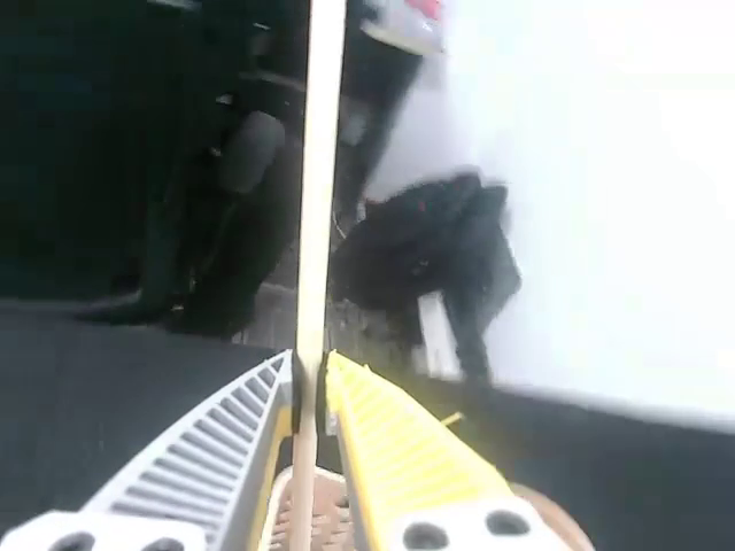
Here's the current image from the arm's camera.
What is the direct line distance between pixel (107, 445) and pixel (53, 437)? (Unit: inches) Format: JSON

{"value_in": 1.5}

Compare the depth of pixel (102, 371) and pixel (702, 471). Which is farther? Format: JSON

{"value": "pixel (702, 471)"}

Where along the depth axis is pixel (194, 395), counting from the camera? (Unit: inches) Format: JSON

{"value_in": 17.1}

From where this photo was taken, how far away is pixel (107, 445)? (Unit: inches) Format: JSON

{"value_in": 15.3}

What depth does the camera see pixel (53, 437) at? (Unit: inches) Format: JSON

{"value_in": 15.1}

